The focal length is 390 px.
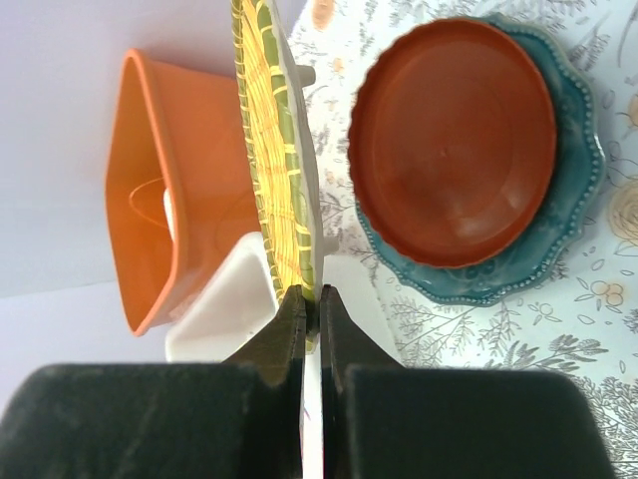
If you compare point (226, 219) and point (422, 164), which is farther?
point (226, 219)

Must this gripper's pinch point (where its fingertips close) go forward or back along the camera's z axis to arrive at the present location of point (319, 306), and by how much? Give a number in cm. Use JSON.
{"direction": "back", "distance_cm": 2.8}

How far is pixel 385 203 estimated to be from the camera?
13.60 inches

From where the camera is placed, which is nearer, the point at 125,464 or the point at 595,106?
the point at 125,464

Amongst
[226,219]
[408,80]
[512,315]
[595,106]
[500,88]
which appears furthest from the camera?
[226,219]

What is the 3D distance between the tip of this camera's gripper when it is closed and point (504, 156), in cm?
18.3

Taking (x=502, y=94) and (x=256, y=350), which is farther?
(x=502, y=94)

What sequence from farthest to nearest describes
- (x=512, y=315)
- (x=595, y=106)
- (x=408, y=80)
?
(x=408, y=80) > (x=512, y=315) > (x=595, y=106)

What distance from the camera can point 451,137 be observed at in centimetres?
28.9

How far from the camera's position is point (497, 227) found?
0.888ft

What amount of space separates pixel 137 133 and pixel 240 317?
0.998ft

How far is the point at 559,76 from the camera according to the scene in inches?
8.61

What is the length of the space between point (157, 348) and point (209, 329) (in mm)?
544

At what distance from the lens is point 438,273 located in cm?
30.7

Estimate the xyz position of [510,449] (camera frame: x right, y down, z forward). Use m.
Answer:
(0.015, 0.016, 0.030)

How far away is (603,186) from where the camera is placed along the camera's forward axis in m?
0.229

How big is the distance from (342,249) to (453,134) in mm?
186

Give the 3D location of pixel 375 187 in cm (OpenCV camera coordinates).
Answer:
(5.0, -5.1, 35.0)

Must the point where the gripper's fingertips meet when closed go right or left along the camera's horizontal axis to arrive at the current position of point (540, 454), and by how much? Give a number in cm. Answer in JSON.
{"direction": "right", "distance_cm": 1.9}

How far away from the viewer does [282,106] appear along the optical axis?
125 mm

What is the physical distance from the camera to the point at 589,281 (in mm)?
240

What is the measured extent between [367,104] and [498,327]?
0.208 meters

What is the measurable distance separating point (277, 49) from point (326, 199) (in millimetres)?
321

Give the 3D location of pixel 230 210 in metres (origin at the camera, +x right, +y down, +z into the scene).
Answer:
(-0.089, -0.034, 0.395)

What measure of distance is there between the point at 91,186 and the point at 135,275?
0.166 meters

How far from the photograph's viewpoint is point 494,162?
0.265 meters

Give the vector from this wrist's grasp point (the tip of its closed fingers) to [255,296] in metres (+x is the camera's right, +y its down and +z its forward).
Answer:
(-0.074, 0.043, 0.314)
